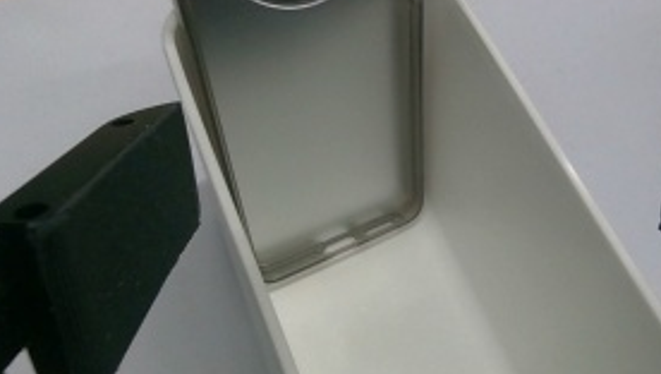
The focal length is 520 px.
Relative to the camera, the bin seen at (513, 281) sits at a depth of 7 in.
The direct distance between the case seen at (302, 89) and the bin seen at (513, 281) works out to 4 in.
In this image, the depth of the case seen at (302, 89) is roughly 7 in.
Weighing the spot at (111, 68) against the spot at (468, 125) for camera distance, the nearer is the spot at (468, 125).
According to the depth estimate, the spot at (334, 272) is 9 in from the camera.
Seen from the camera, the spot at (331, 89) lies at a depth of 7 in.
